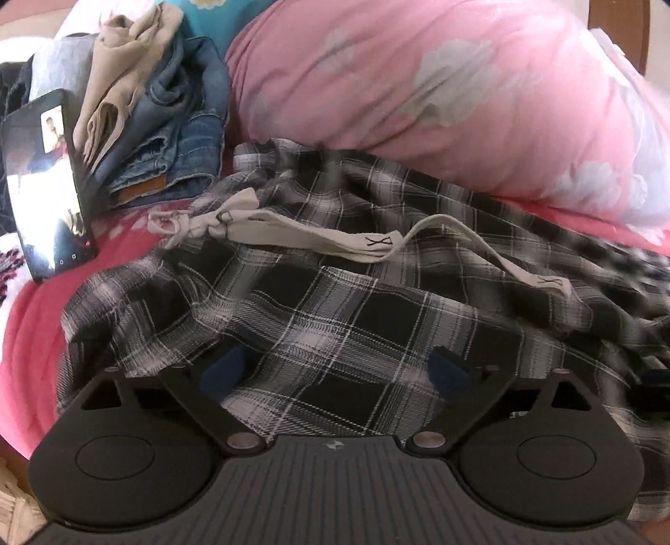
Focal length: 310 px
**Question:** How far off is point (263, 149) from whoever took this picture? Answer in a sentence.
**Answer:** Seen from the camera, point (263, 149) lies at a depth of 28.7 centimeters.

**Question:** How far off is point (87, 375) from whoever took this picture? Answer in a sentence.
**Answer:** Seen from the camera, point (87, 375) lies at a depth of 11.4 centimeters.

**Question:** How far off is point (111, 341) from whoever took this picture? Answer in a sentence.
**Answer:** Seen from the camera, point (111, 341) lies at a depth of 12.7 centimeters.

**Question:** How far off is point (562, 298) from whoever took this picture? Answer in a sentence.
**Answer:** Seen from the camera, point (562, 298) lies at a depth of 16.2 centimeters.

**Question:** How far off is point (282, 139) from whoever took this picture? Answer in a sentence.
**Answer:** Seen from the camera, point (282, 139) lies at a depth of 30.1 centimeters.

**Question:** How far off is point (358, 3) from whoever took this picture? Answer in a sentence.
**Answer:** Seen from the camera, point (358, 3) lies at a depth of 21.0 centimeters.

